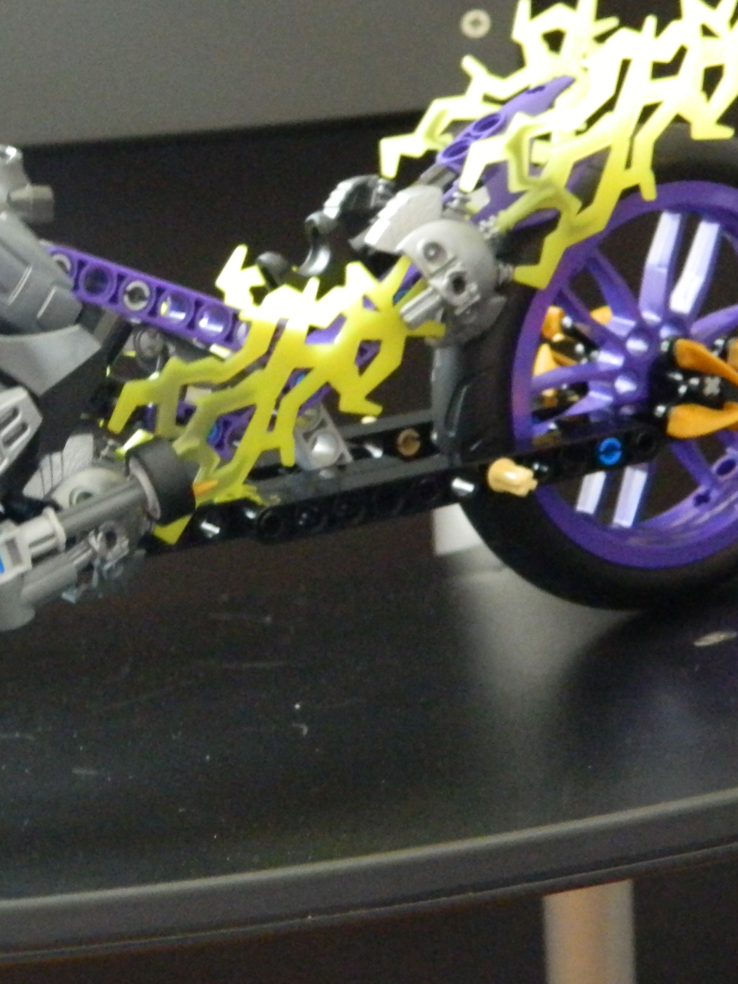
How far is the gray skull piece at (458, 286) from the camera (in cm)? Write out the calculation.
Endpoints: (451, 217), (451, 339)
Physical size ≈ 2.1 cm
Size in pixels = 339 - 217 = 122 px
Focal length ≈ 2930 px
Depth = focal length × physical size / size in pixels = 2930 × 2.1 / 122 = 50.4 cm
